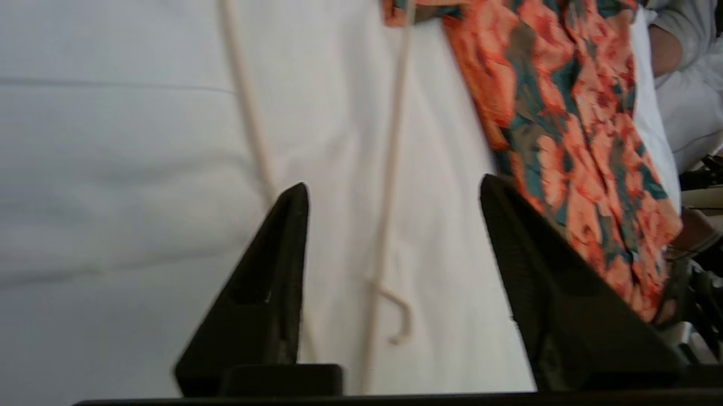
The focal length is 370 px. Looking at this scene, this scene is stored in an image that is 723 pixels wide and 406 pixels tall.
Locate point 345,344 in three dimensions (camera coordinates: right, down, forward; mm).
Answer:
(-7, 57, 151)

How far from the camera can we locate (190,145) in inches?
4.71

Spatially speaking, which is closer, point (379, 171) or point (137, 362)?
point (137, 362)

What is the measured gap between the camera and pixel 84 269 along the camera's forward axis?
0.093 meters

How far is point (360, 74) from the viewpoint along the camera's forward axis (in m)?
0.189

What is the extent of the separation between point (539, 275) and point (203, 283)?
98 millimetres

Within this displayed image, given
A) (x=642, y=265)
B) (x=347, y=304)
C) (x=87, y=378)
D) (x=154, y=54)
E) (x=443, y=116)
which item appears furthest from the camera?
(x=642, y=265)

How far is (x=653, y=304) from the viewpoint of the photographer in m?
0.513

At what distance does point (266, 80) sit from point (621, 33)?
0.613 m

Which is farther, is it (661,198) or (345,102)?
(661,198)

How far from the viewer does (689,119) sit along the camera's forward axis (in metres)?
1.213

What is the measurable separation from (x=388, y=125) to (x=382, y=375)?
125 millimetres

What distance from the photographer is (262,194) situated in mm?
136

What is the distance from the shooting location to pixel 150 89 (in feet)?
0.374

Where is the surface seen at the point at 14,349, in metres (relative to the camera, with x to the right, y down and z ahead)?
(-0.078, 0.032, 0.081)

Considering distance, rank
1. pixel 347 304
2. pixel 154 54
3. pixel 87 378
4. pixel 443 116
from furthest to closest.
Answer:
pixel 443 116 → pixel 347 304 → pixel 154 54 → pixel 87 378

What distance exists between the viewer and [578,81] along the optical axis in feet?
1.394

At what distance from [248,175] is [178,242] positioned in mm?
35

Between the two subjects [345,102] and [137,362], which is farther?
[345,102]

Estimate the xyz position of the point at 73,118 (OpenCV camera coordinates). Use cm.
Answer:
(-7.9, -2.4, 9.8)

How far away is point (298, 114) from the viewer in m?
0.156

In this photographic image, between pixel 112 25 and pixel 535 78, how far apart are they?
35.4cm

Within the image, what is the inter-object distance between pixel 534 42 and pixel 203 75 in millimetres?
332
